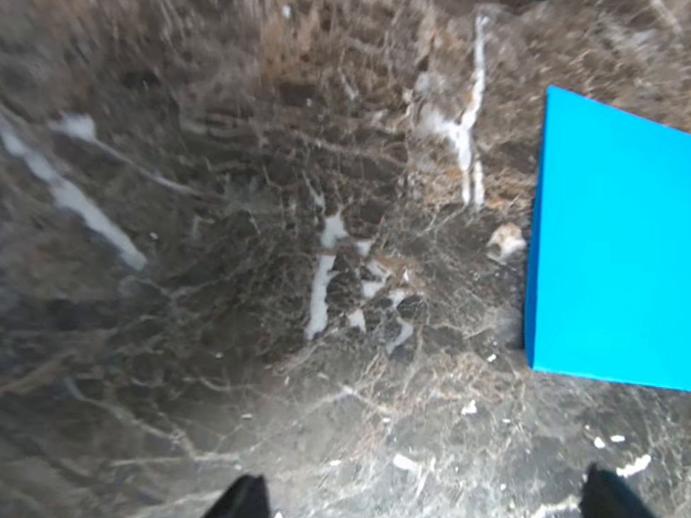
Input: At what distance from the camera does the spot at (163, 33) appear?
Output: It's about 15.5 cm away.
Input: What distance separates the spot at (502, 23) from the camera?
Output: Somewhere near 17.7 cm.
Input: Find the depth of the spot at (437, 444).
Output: The depth is 16.9 cm.
